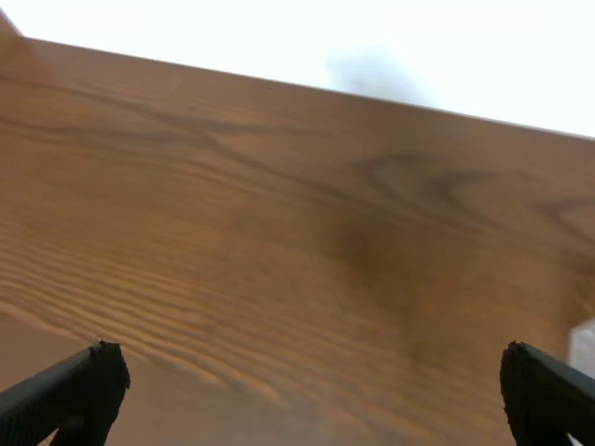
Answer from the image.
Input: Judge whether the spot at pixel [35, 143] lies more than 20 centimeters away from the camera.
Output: yes
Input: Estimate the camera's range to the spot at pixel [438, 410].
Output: approx. 33.8 centimeters
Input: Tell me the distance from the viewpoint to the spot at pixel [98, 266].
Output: approx. 42.2 centimeters
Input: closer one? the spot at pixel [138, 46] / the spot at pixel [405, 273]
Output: the spot at pixel [405, 273]
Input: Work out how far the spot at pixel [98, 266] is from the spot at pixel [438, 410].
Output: approx. 35.6 centimeters
